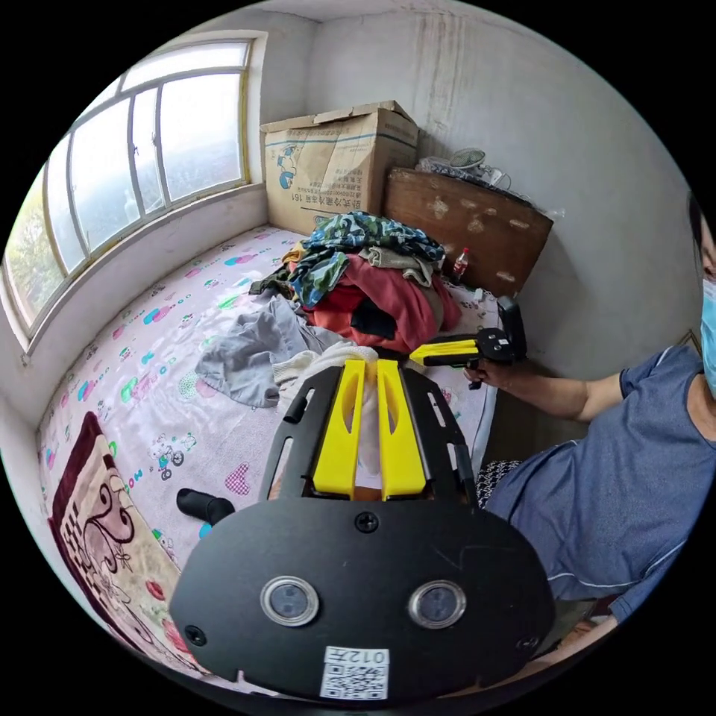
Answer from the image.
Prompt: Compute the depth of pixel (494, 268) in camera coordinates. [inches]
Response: about 47.5 inches

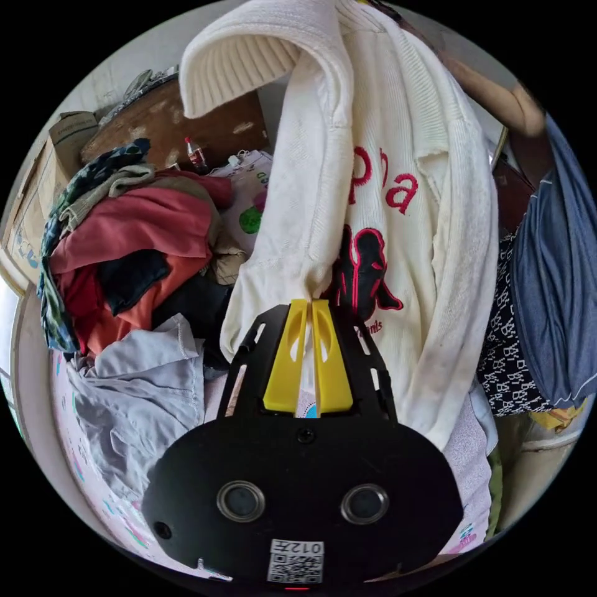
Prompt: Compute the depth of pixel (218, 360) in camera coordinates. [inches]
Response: about 16.5 inches

